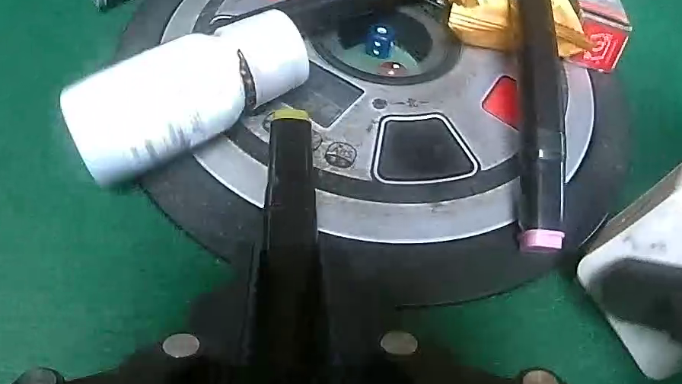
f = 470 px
Input: Which way must the camera pan, right or left, for the white rectangular block located at (676, 222) to leave the frame without ever passing the middle? Format: JSON
Output: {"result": "left"}
Input: If someone at the camera is told to take the leftmost of the two, which do they pick, the pink-capped marker located at (532, 78) or the white rectangular block located at (676, 222)? Format: JSON
Output: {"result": "the pink-capped marker"}
Input: In 'the white bottle located at (182, 97) is ___ the camera than the white rectangular block located at (676, 222)', which phrase, closer to or farther from, would make the sentence right? Format: JSON
Output: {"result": "farther from"}
Input: If the camera panned left, would the pink-capped marker located at (532, 78)'s distance from the centre of the view grow? Format: JSON
Output: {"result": "yes"}
Input: Would turning the camera right swing it toward or away from the white bottle located at (182, 97)? Format: JSON
Output: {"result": "away from"}
Input: A laser rangefinder at the camera fires one pulse that strikes both the white rectangular block located at (676, 222) and the white bottle located at (182, 97). Does the reflection off the white rectangular block located at (676, 222) come back later? Format: JSON
Output: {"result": "no"}
